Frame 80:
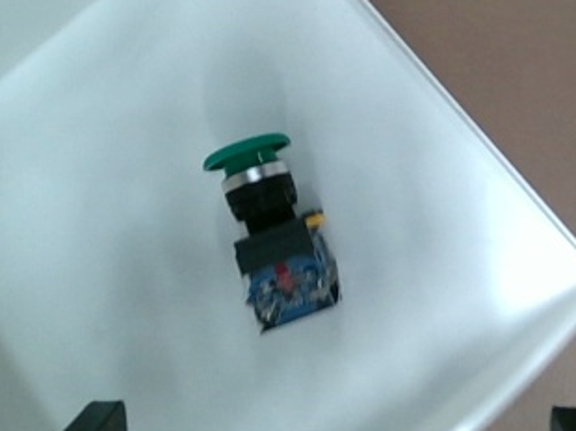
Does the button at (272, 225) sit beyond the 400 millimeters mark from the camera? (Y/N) N
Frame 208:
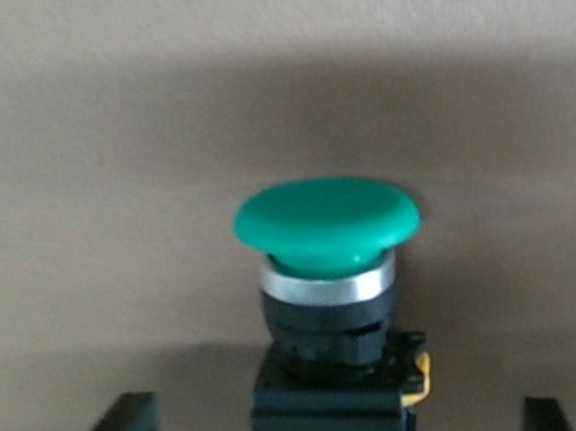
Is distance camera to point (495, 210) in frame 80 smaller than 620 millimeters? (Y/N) Y
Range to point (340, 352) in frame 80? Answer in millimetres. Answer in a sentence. From the lens, point (340, 352) in frame 80 is about 332 millimeters away.
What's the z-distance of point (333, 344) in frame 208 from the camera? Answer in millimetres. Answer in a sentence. The camera is separated from point (333, 344) in frame 208 by 159 millimeters.
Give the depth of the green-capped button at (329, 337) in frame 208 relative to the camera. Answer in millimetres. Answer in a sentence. The distance between the lens and the green-capped button at (329, 337) in frame 208 is 158 millimeters.
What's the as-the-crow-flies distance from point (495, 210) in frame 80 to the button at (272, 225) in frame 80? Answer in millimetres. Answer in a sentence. Measured point to point, point (495, 210) in frame 80 and the button at (272, 225) in frame 80 are 100 millimeters apart.
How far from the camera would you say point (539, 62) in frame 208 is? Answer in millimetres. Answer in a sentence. Point (539, 62) in frame 208 lies at roughly 154 millimeters from the camera.
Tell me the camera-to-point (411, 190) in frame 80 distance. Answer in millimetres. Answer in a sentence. Looking through the camera, point (411, 190) in frame 80 is about 326 millimeters away.
